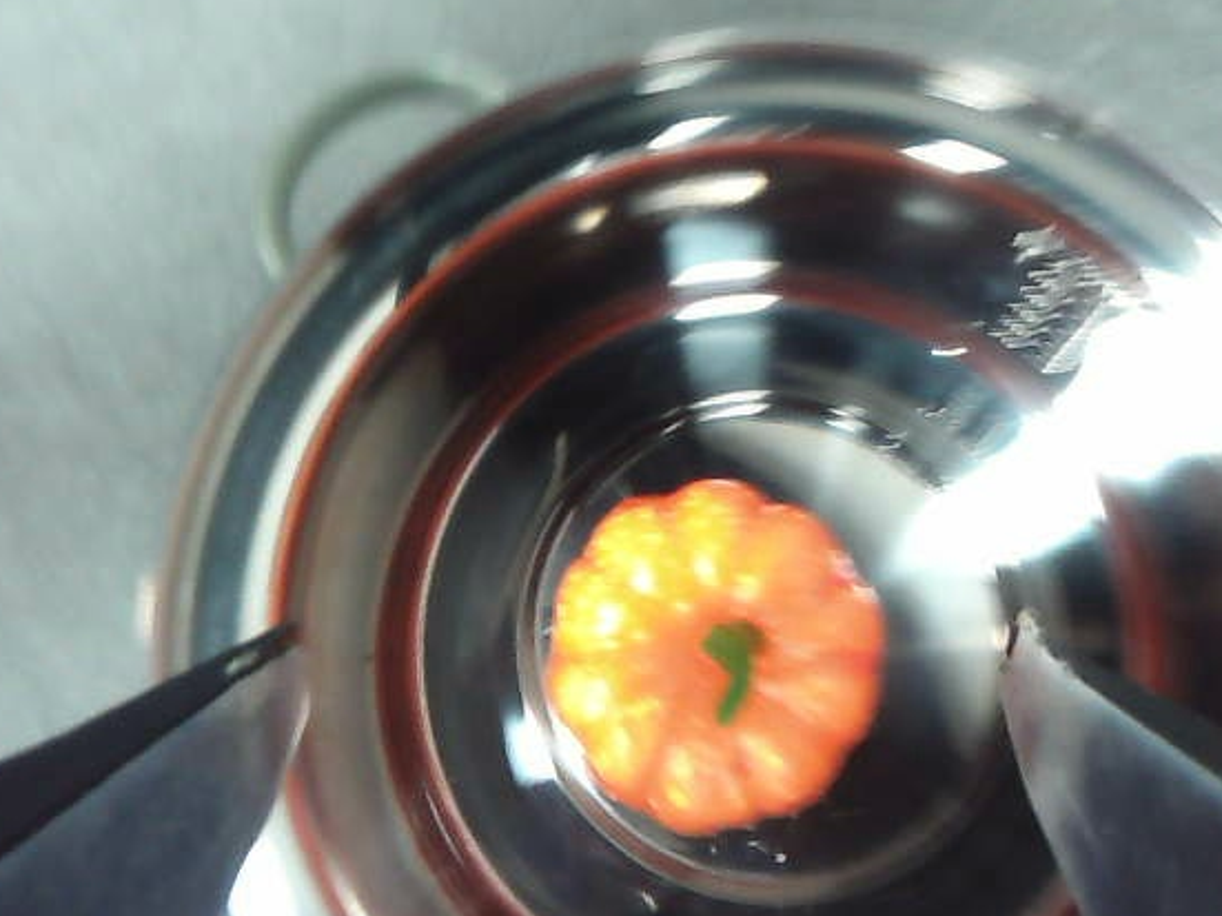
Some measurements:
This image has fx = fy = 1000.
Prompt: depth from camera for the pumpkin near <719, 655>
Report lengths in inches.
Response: 7.9 in.

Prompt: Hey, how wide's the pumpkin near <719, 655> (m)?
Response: 0.072 m.

